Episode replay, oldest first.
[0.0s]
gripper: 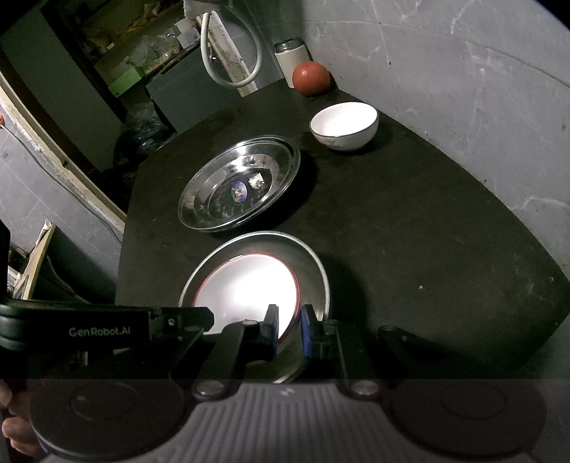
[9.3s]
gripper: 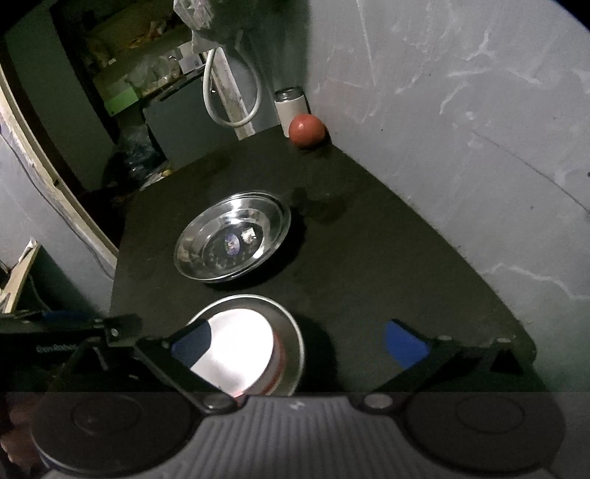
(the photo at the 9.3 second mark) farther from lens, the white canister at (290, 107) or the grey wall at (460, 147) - The white canister
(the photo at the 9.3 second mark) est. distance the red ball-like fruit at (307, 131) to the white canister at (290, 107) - 3.5 inches
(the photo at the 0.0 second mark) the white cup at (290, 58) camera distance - 17.4 inches
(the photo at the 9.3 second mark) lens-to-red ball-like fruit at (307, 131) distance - 19.2 inches
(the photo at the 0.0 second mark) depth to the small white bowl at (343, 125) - 12.7 inches
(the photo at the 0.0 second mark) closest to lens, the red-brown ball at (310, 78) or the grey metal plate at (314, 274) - The grey metal plate
